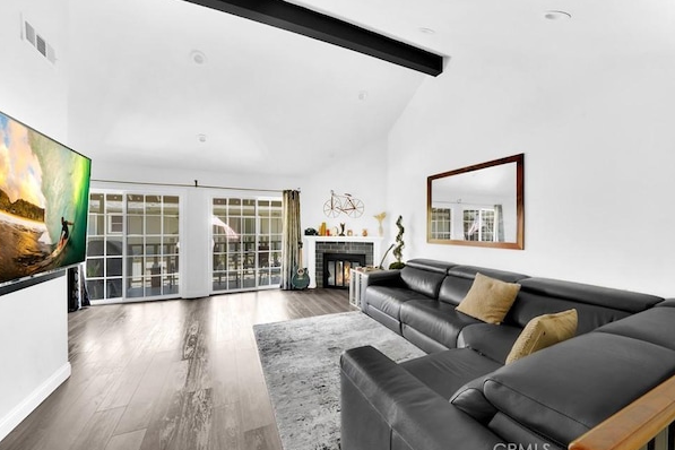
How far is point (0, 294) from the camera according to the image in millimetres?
1629

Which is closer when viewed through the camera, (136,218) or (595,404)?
(595,404)

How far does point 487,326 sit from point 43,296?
3381 mm

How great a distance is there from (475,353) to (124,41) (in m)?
3.97

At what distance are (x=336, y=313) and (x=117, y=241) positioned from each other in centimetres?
373

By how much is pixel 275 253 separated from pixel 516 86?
4616 mm

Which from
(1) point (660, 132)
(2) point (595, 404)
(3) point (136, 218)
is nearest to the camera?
(2) point (595, 404)

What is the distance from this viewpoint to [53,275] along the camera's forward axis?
85.6 inches

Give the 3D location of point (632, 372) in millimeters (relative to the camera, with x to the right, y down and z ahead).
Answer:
(928, 463, 941)

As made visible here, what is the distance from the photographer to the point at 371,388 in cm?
127

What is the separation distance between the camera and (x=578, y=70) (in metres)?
2.53

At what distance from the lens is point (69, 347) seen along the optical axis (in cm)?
291

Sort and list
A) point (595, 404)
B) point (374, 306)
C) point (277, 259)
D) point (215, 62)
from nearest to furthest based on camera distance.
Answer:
point (595, 404)
point (215, 62)
point (374, 306)
point (277, 259)

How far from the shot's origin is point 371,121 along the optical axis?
4581 mm

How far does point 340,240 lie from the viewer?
5.50m

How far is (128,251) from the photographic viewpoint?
4.69 metres

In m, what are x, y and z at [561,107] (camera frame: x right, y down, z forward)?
(2.04, -1.07, 2.67)

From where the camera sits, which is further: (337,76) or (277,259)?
(277,259)

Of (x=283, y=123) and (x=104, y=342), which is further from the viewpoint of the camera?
(x=283, y=123)

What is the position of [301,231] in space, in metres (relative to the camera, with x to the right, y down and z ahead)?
(-0.73, 0.12, 5.82)

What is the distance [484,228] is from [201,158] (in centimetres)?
422

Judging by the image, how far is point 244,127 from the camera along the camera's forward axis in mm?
4068

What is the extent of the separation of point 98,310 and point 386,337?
409cm
